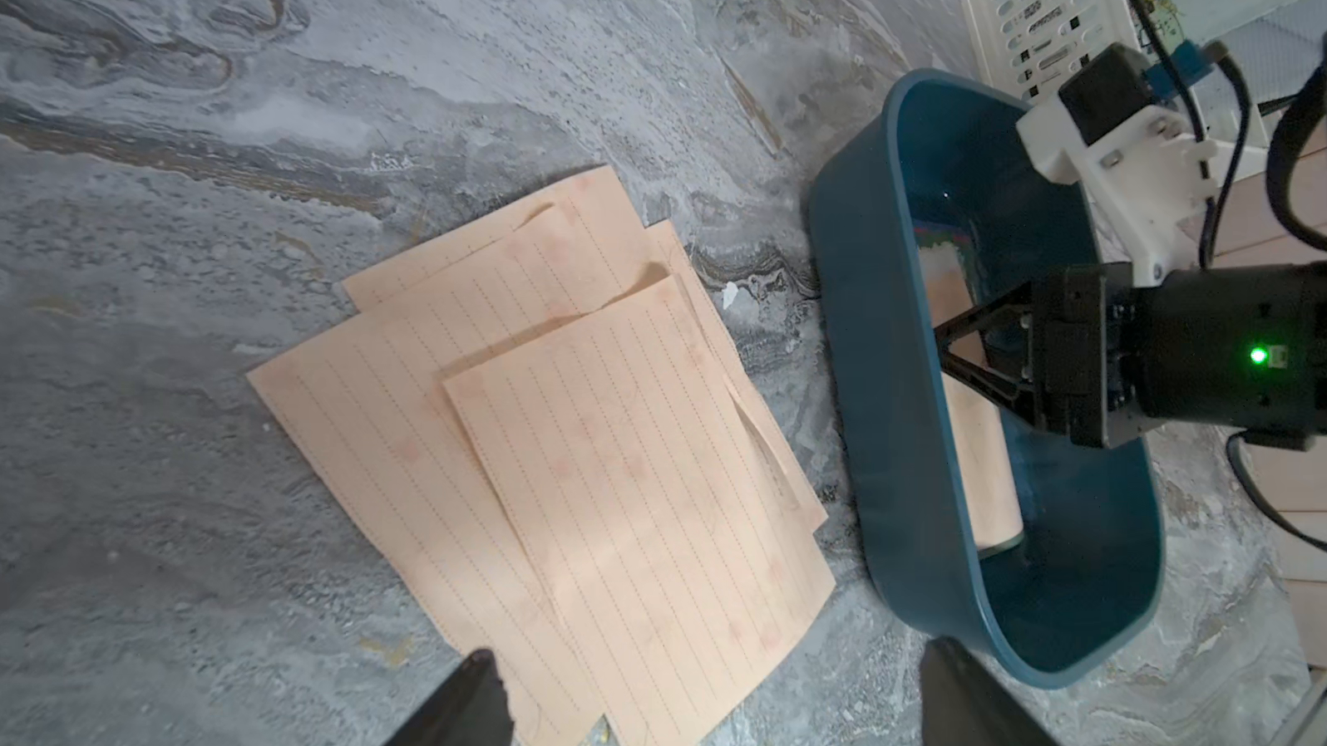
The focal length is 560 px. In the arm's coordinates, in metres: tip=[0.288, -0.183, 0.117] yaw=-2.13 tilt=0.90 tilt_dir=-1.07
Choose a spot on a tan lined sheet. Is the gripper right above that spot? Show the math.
Tan lined sheet: pixel (692, 583)
Going straight down, the gripper lands at: (543, 596)
Offset right in the image ≈ 0.055 m
Offset up in the image ≈ 0.001 m
Image right, in the arm's axes = (cos(yaw), sin(yaw)) = (cos(-2.13), sin(-2.13)) = (-0.531, -0.848)
Image up, in the arm's axes = (-sin(yaw), cos(yaw)) = (0.848, -0.531)
Move = offset right × image right + offset up × image up = 0.055 × (-0.531, -0.848) + 0.001 × (0.848, -0.531) = (-0.028, -0.047) m
Target = tip + move = (0.288, -0.183) + (-0.028, -0.047) = (0.260, -0.230) m
Length of the move = √((-0.028)² + (-0.047)²) = 0.055 m
Lined up (within 0.02 m)? 0.055 ≥ 0.02, so no
